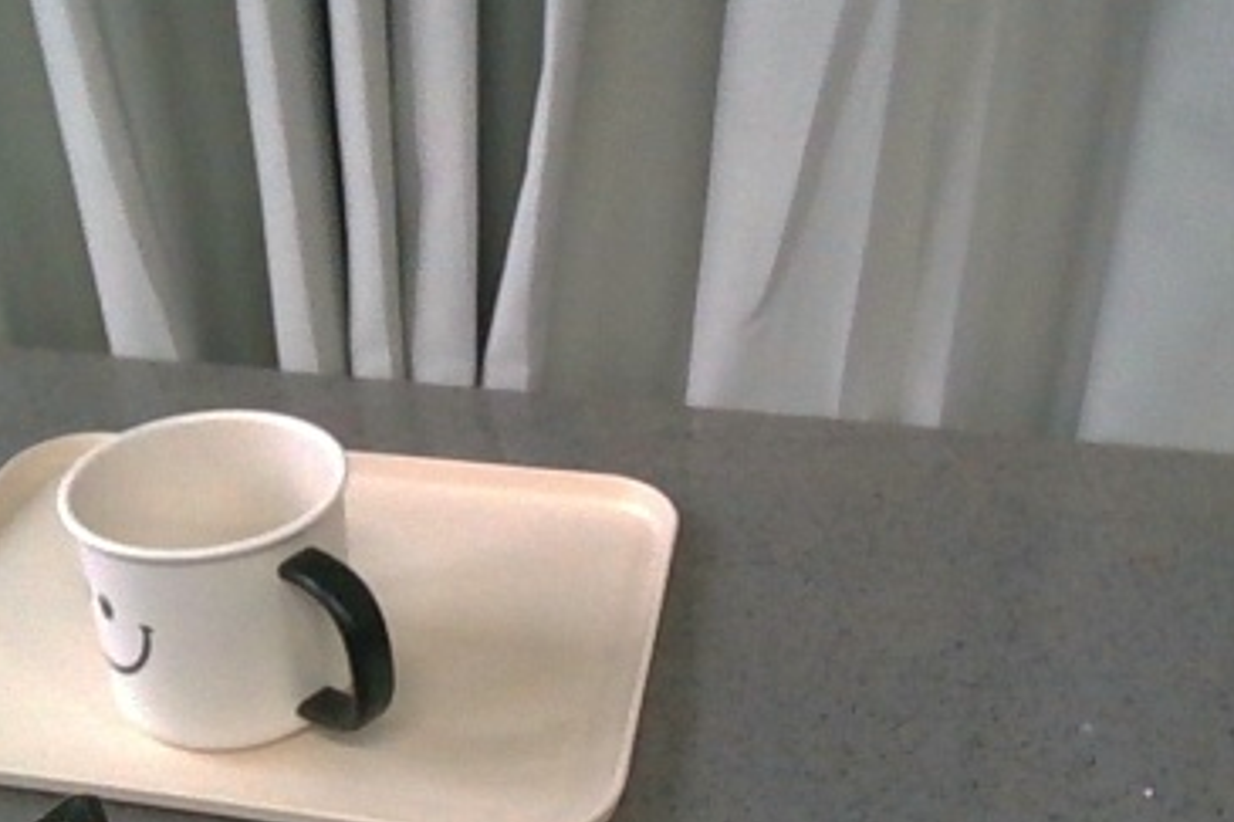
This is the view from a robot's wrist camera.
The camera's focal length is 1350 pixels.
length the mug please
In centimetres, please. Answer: In the real world, the longest dimension of the mug is about 12.2 cm.
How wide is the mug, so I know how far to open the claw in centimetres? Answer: The mug is roughly 8.7 cm across.
